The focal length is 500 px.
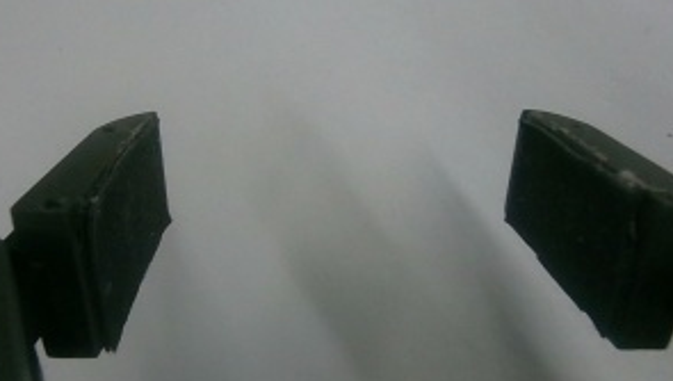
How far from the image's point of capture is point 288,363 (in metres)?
0.12

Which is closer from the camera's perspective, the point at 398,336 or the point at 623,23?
the point at 398,336

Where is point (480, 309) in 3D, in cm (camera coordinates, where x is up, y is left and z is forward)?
(-2.7, -3.3, 12.0)

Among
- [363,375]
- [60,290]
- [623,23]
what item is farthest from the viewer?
[623,23]

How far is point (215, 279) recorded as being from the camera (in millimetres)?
129

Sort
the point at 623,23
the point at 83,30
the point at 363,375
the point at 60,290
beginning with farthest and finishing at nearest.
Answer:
the point at 83,30, the point at 623,23, the point at 363,375, the point at 60,290

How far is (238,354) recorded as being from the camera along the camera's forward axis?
122mm

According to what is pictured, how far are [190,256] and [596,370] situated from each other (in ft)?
0.33

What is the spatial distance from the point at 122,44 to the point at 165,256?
7.8 cm

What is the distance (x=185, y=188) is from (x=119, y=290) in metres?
0.07

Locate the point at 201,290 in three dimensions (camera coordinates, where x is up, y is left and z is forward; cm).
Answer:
(-2.6, 3.5, 12.9)

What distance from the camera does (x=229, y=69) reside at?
152 mm

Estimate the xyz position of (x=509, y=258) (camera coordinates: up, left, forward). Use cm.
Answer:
(-1.6, -4.1, 12.3)

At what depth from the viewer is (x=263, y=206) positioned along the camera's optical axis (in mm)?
135

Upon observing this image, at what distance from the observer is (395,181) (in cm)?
13.3

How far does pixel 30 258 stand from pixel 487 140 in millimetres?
109

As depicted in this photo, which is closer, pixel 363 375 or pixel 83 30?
pixel 363 375

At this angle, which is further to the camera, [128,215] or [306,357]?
[306,357]

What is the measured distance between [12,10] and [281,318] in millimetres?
155

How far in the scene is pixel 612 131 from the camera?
13.1 centimetres

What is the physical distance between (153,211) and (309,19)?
88 millimetres

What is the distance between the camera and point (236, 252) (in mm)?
132

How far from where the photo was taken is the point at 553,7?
14.6cm
